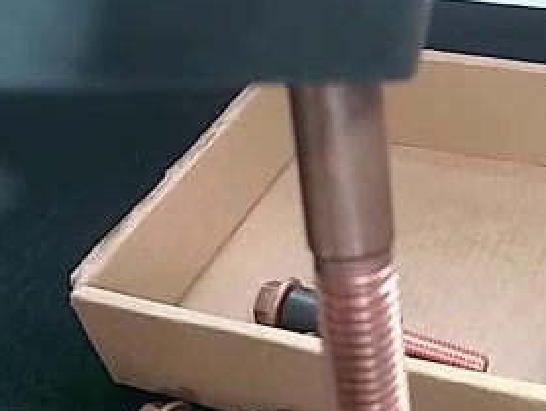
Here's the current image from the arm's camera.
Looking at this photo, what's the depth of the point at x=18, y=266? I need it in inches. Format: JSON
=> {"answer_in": 13.8}
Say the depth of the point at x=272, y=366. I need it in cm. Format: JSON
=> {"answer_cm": 24.1}
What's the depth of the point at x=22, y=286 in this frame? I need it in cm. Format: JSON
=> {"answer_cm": 34.0}
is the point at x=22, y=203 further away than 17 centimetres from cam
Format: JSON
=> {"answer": true}
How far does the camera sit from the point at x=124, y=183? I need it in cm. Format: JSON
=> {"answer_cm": 38.5}
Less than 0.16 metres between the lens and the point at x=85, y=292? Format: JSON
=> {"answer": false}
